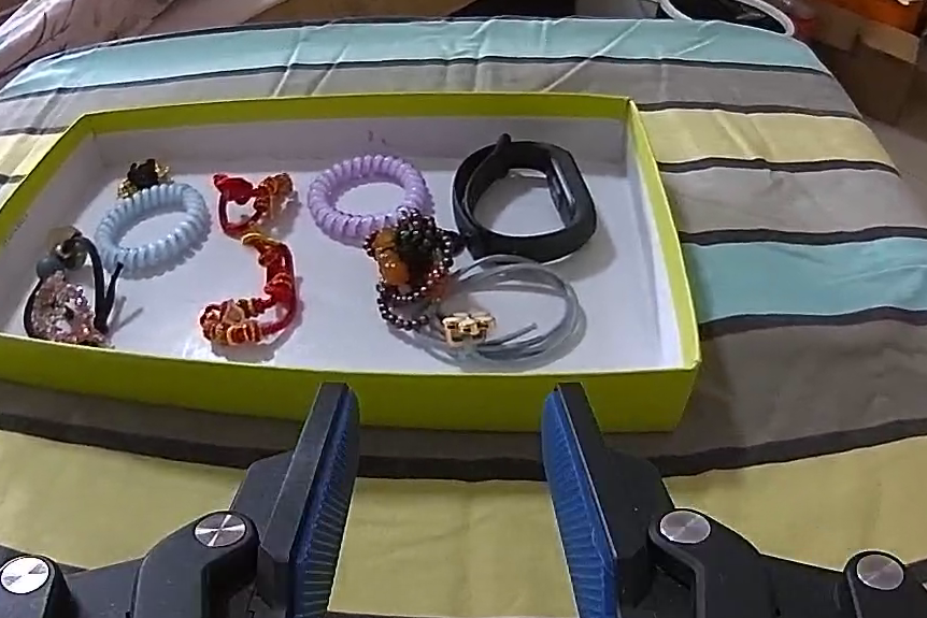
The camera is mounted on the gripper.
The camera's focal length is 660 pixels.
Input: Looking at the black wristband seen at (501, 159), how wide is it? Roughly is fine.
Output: 6 cm
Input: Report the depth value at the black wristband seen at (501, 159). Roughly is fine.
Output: 29 cm
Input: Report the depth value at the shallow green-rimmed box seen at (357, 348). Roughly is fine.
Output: 23 cm
